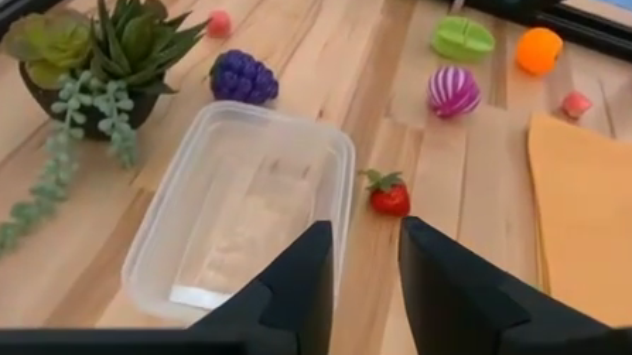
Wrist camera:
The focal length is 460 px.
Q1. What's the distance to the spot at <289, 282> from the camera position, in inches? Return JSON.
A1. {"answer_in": 2.9}

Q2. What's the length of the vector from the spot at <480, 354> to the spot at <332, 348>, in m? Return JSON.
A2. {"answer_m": 0.255}

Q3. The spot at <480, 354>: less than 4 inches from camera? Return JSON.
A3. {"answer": true}

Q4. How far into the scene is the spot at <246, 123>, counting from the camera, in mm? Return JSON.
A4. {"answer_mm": 360}

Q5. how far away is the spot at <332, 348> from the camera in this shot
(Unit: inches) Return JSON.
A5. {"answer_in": 12.0}

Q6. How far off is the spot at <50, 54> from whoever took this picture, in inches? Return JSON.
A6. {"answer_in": 12.5}

